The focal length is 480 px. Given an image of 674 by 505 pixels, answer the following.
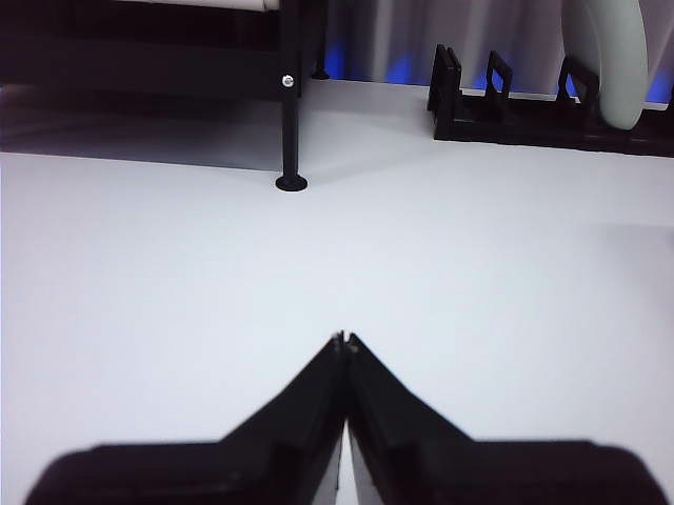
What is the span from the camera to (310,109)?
1.922 feet

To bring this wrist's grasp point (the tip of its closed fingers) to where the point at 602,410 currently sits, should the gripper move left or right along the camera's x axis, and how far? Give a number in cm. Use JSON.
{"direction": "right", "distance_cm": 12.9}

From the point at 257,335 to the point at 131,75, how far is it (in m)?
0.220

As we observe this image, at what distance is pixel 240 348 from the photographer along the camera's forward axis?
10.23 inches

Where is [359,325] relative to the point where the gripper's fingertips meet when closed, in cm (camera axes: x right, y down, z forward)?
(0.9, 1.6, 14.7)

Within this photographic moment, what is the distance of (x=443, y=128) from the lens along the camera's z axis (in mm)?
523

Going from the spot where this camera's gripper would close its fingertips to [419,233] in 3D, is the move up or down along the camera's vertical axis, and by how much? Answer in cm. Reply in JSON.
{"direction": "up", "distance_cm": 4.2}

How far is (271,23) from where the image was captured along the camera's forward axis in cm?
35.1

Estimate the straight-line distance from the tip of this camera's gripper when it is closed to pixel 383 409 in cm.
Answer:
4.5

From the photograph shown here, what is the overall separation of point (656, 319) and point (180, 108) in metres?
0.507

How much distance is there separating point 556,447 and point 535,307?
0.862 ft

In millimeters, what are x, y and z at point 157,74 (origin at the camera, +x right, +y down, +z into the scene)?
(-136, -130, 349)

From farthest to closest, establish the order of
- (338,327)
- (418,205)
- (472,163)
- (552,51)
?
1. (552,51)
2. (472,163)
3. (418,205)
4. (338,327)

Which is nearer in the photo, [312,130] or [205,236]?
[205,236]

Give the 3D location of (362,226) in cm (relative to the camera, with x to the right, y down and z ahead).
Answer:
(1.4, -2.1, 36.8)

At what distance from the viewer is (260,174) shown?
0.432m

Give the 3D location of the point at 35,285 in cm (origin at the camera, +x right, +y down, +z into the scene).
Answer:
(-18.8, 2.0, 29.2)

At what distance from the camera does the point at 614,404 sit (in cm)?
24.3

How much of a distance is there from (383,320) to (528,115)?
0.381 meters

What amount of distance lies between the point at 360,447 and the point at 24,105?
60.1 cm

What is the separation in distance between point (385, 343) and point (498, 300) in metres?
0.085

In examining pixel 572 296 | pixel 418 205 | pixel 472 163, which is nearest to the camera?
pixel 572 296

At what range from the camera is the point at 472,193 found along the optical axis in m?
0.426

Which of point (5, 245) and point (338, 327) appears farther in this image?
point (5, 245)

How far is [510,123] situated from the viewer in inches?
20.48

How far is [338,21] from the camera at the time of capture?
68.1cm
